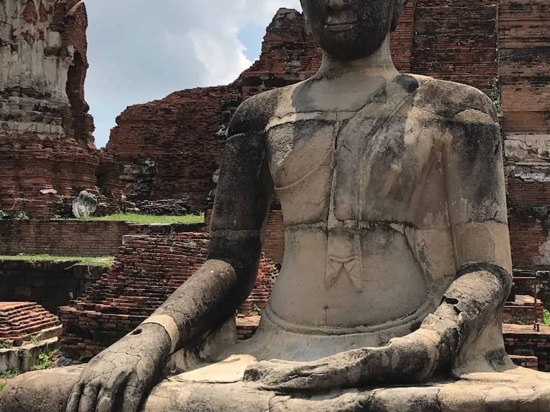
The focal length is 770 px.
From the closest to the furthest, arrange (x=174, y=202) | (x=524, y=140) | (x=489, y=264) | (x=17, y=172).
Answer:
1. (x=489, y=264)
2. (x=524, y=140)
3. (x=17, y=172)
4. (x=174, y=202)

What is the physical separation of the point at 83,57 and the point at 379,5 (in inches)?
809

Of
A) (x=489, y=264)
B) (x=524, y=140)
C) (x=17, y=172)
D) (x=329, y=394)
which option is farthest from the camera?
(x=17, y=172)

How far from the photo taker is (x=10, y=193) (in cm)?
1948

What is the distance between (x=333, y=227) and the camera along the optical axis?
10.8ft

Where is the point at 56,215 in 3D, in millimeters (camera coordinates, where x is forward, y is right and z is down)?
(19261, -5218, 220)

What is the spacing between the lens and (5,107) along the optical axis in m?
20.8

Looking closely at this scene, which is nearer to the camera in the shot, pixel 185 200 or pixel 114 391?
pixel 114 391

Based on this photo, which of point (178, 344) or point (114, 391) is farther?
point (178, 344)

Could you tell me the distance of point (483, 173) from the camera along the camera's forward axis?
3.26 meters

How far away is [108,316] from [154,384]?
6.23 meters

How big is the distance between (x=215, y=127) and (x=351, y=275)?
25.8m

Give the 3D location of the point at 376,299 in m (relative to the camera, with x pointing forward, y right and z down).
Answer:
(3.23, 0.42, 0.39)

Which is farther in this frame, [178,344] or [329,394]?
[178,344]

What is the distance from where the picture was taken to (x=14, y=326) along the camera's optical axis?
10660mm

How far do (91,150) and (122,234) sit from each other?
573 centimetres

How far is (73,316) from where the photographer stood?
9.12 m

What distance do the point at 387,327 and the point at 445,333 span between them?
0.39 meters

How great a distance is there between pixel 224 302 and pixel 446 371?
3.63ft

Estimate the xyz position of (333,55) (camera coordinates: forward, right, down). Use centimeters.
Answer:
(360, 27, -71)

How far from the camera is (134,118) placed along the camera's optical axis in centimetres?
2978

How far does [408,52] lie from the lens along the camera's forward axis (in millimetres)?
16851

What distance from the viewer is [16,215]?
1886 cm
